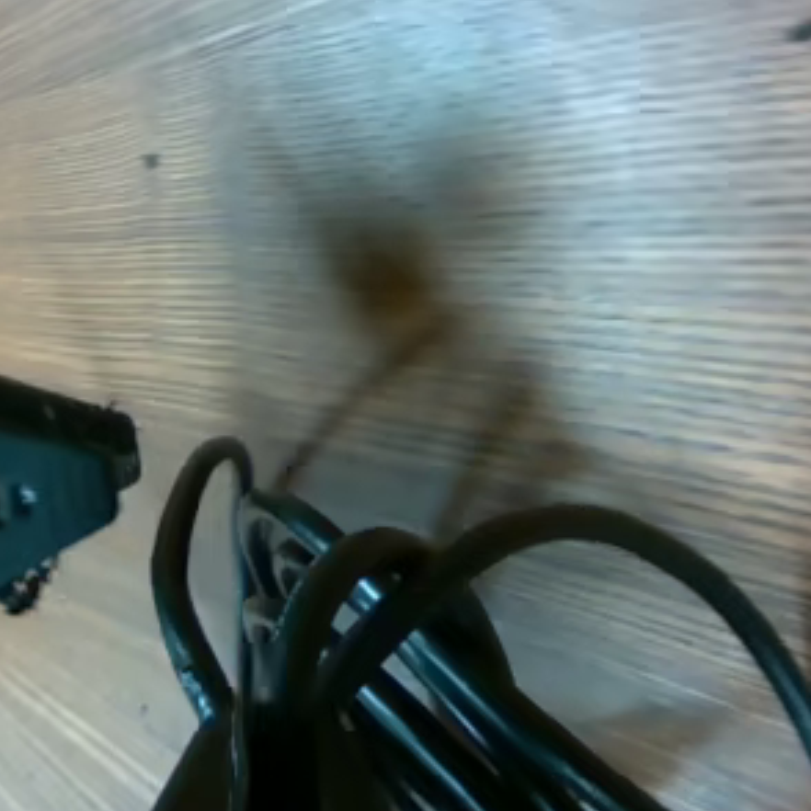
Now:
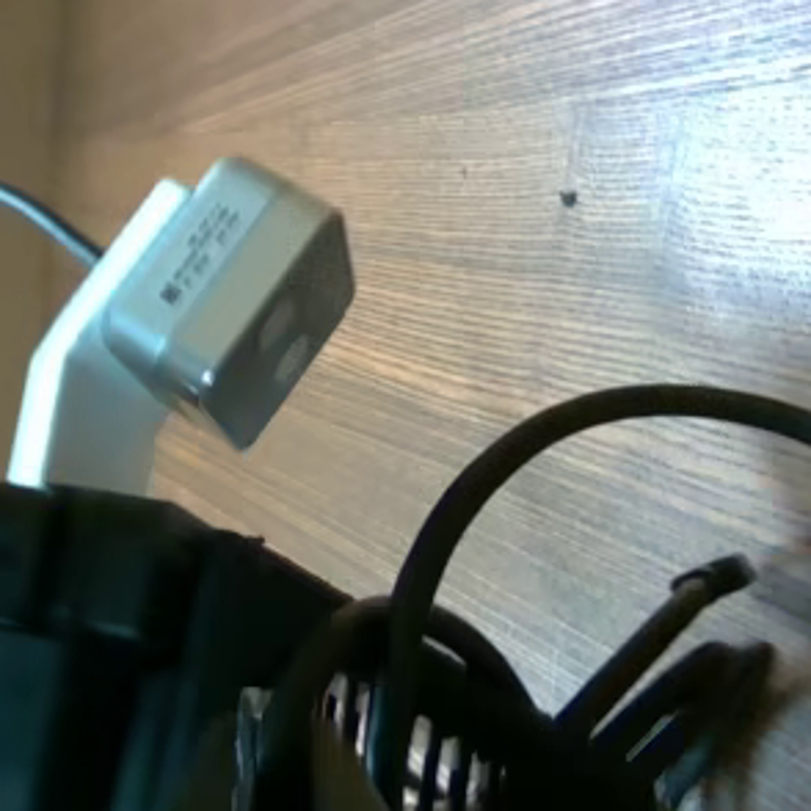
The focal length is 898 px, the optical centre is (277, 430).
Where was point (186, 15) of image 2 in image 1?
out of view
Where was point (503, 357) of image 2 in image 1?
[122, 323]
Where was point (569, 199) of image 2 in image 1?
[152, 162]
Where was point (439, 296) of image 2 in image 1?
[65, 274]
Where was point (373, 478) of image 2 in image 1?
hidden
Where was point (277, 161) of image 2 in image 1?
out of view
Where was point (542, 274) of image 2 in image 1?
[141, 237]
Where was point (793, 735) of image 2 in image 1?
hidden
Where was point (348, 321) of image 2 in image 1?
out of view
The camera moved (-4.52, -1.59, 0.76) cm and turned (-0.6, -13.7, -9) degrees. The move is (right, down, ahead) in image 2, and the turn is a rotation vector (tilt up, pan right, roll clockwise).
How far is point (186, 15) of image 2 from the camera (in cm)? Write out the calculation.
In image 1: out of view, so can't triangulate
Depth: about 51.0 cm
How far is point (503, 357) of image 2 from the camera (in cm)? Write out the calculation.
In image 1: (122, 323)
Lens distortion: small
Corrected for the turn = (122, 323) rotated by (0.6, 13.7, 9) degrees = (357, 309)
Parallax in x = 357 - 503 = -146 px
Pixels from centre = 357 - 277 = 80 px
Depth = (focal length * move right - pixels from centre * move ahead) / parallax = (898 * (-4.52) - 80 * 0.76) / (-146) = (-4058.96 - 60.8) / (-146) = -4119.76 / (-146) = 28.2 cm
